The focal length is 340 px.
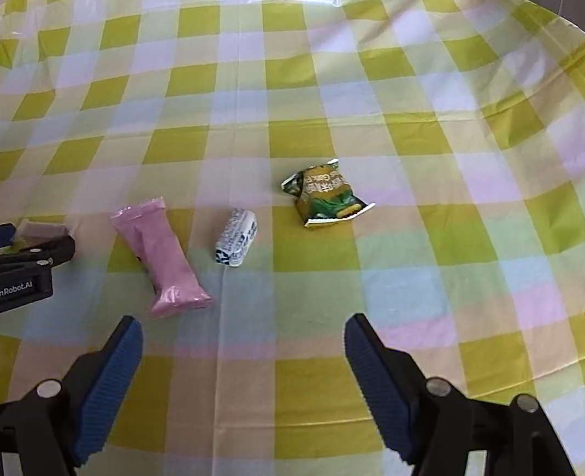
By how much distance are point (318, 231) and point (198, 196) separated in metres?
0.094

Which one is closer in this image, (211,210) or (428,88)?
(211,210)

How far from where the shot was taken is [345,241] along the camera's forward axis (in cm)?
22.7

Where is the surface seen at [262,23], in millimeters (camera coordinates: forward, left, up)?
(377, 30, 281)

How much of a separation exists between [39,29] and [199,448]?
0.572 m

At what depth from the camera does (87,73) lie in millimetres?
346

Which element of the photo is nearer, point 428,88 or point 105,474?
point 105,474

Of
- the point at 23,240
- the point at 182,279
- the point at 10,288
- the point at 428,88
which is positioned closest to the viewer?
the point at 10,288

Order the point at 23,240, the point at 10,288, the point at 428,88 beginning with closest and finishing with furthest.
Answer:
the point at 10,288 < the point at 23,240 < the point at 428,88

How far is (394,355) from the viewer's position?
9.0 centimetres

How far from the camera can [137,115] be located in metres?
0.315

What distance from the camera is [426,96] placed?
1.027 ft

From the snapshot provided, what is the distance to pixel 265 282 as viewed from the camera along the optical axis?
0.205 m

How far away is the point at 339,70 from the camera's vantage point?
346mm

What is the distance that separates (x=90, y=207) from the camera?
0.777ft

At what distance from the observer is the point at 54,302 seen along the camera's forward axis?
0.183m

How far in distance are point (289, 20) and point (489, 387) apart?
1.474ft

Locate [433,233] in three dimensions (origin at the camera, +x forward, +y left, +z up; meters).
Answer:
(0.233, -0.104, 0.003)

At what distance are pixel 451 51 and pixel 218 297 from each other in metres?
0.376

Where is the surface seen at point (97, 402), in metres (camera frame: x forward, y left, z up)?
(0.067, 0.048, -0.042)

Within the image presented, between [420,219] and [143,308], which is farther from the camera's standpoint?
[420,219]

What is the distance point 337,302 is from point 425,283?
63 millimetres

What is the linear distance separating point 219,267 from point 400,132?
208 millimetres
